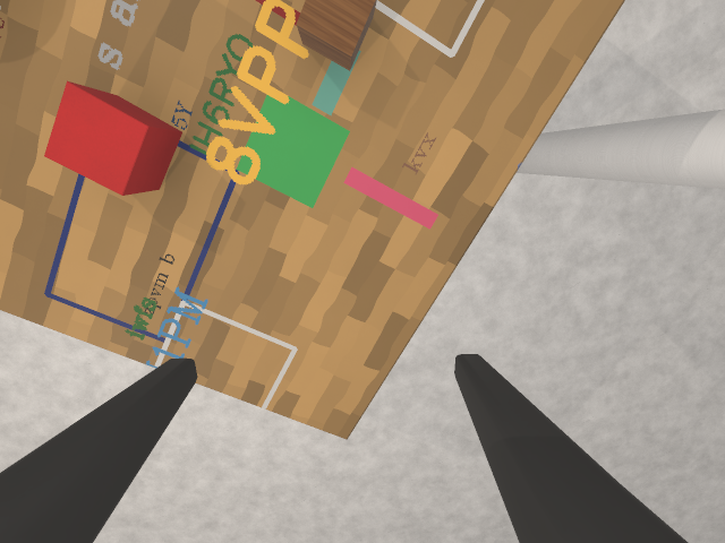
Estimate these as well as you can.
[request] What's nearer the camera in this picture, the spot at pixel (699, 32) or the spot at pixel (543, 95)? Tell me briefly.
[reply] the spot at pixel (543, 95)
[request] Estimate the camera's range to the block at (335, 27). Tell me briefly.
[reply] 16.5 cm, roughly.
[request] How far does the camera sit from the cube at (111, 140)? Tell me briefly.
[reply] About 16.7 cm.
